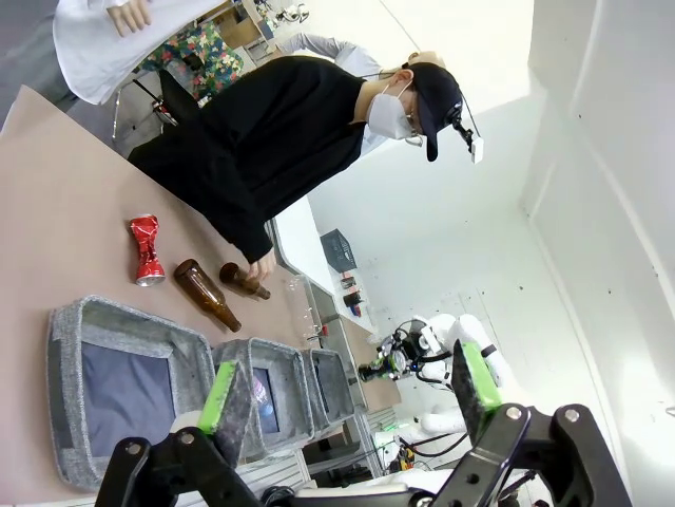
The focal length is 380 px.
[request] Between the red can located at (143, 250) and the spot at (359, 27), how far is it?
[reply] The spot at (359, 27) and the red can located at (143, 250) are 466.9 cm apart.
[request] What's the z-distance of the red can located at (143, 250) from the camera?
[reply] The red can located at (143, 250) lies at roughly 59.5 cm from the camera.
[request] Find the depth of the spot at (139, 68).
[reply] Seen from the camera, the spot at (139, 68) lies at a depth of 187.2 cm.
